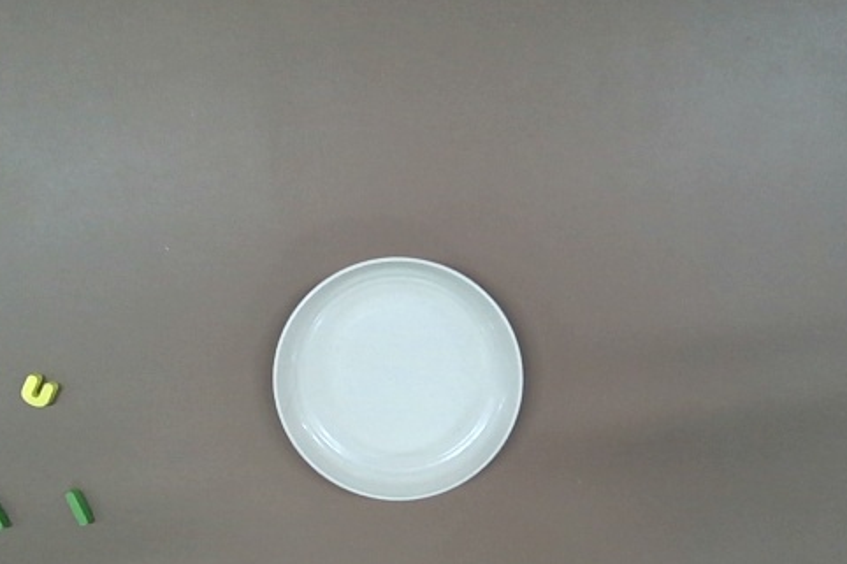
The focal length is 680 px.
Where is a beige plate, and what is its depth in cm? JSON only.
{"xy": [398, 380], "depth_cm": 56.2}
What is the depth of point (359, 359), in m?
0.56
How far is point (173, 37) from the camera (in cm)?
51.2
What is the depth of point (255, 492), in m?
0.58
